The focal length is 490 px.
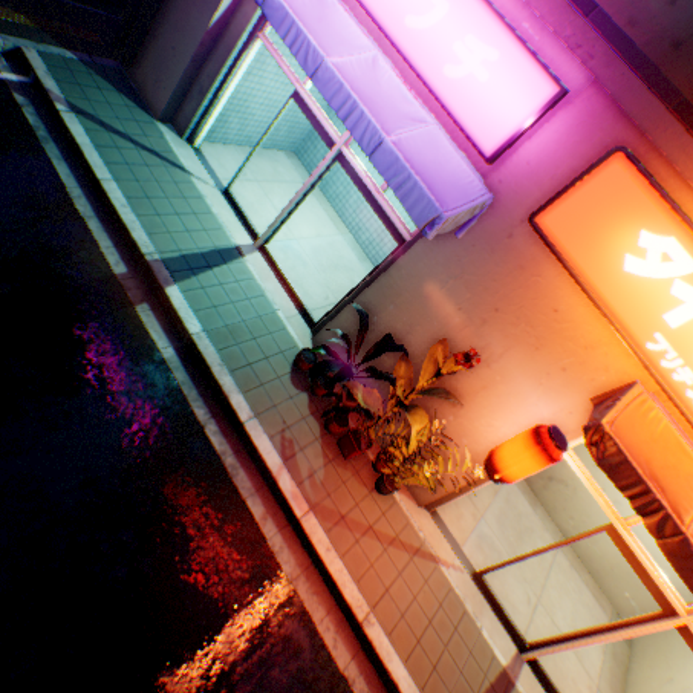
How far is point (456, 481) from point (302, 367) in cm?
280

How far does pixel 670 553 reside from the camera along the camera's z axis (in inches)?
195

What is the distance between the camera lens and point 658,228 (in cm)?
478

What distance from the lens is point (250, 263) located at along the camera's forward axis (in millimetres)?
8211

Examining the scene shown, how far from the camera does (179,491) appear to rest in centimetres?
583

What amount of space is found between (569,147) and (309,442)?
5.03 meters

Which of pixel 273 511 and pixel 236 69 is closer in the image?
pixel 273 511

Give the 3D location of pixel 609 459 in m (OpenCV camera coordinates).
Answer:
(2.71, 1.14, 5.04)

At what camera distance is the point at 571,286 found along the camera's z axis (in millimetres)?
5596

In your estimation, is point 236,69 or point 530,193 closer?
point 530,193

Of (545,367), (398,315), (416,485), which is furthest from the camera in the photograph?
(416,485)

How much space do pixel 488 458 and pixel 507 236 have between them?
8.91 feet

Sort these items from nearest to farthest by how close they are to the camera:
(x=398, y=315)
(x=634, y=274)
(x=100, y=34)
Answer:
1. (x=634, y=274)
2. (x=398, y=315)
3. (x=100, y=34)

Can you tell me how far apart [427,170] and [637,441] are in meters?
3.83

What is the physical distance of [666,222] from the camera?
473cm

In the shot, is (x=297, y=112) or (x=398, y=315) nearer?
(x=398, y=315)

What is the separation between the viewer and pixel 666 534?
194 inches

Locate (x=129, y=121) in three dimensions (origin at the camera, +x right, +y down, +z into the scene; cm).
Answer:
(-368, -384, 816)

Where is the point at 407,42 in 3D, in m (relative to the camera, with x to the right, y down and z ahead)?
(0.77, -3.82, 5.73)

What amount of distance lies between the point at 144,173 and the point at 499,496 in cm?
828

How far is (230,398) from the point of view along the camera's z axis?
6.61 m

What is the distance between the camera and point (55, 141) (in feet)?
23.7

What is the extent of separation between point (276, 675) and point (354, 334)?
4249 mm
